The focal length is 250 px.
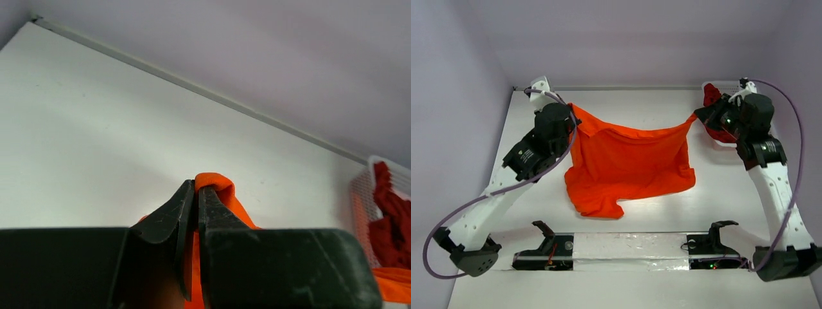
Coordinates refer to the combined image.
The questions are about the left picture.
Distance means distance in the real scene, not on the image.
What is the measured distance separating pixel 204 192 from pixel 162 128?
48.6cm

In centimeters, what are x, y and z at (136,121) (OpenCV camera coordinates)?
(-16.1, -8.3, 57.0)

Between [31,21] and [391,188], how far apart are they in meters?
0.985

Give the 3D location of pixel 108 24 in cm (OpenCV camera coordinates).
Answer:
(-23.8, -31.9, 59.8)

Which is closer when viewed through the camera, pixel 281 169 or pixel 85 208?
pixel 85 208

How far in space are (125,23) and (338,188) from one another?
28.45 inches

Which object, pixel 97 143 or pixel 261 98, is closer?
pixel 97 143

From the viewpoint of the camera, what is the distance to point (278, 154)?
69.8 centimetres

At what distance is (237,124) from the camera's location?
686mm

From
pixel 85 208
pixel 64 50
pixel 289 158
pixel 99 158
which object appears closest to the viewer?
pixel 85 208

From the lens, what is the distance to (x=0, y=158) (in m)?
0.436

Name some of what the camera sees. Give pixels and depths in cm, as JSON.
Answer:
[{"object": "white lattice basket", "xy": [363, 206], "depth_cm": 66.5}]

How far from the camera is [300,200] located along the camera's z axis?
25.96 inches

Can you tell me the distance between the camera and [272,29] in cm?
54.1

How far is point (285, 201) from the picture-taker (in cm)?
63.7

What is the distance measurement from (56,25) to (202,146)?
46.4 centimetres

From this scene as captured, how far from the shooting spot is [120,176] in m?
0.503

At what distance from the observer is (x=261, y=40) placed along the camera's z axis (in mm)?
569
